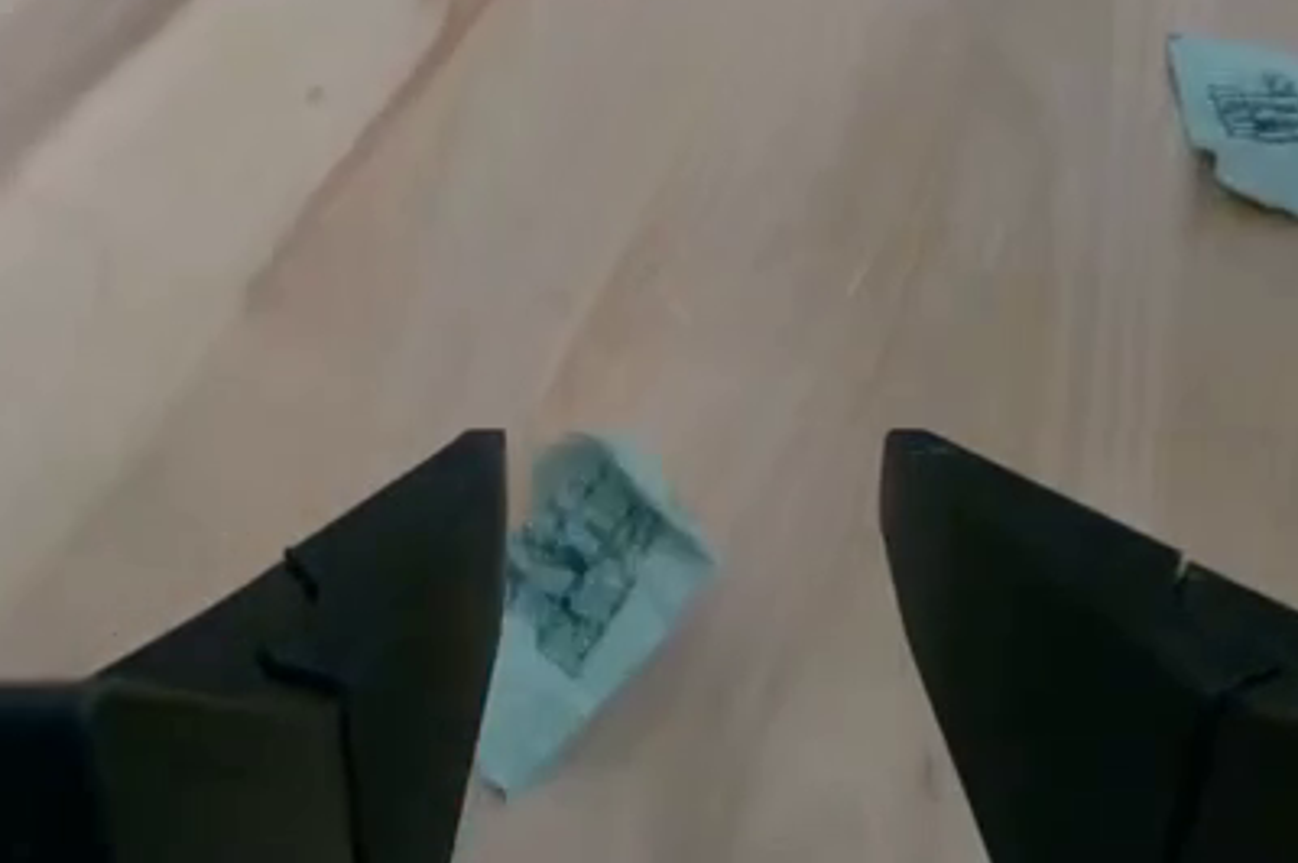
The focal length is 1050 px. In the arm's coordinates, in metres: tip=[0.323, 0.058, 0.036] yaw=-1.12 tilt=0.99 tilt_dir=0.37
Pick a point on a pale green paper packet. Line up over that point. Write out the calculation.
Pale green paper packet: pixel (1267, 121)
Where the gripper would land: (633, 598)
Gap right in the picture ≈ 0.134 m
Gap up in the picture ≈ 0.105 m
Picture right, in the arm's axes = (cos(yaw), sin(yaw)) = (cos(-1.12), sin(-1.12)) = (0.436, -0.900)
Picture up, in the arm's axes = (-sin(yaw), cos(yaw)) = (0.900, 0.436)
Move = gap right × picture right + gap up × picture up = 0.134 × (0.436, -0.900) + 0.105 × (0.900, 0.436) = (0.153, -0.075) m
Target = tip + move = (0.323, 0.058) + (0.153, -0.075) = (0.476, -0.017) m
Distance to move = √(0.153² + (-0.075)²) = 0.170 m
Already lined up (within 0.02 m)? 0.170 ≥ 0.02, so no
